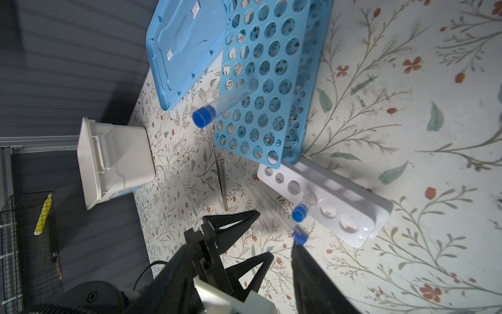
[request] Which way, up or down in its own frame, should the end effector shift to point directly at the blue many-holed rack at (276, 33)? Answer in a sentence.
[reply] In the tool frame, pointing straight at the blue many-holed rack at (276, 33) requires the gripper to move up.
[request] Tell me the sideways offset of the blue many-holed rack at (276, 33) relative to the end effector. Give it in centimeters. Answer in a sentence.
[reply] Taken left-right from the claw, the blue many-holed rack at (276, 33) is located 4.3 cm right.
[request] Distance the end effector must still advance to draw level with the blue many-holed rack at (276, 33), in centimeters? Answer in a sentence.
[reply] Projected onto the approach axis, the distance from the fingertips to the blue many-holed rack at (276, 33) comes to 17.9 cm.
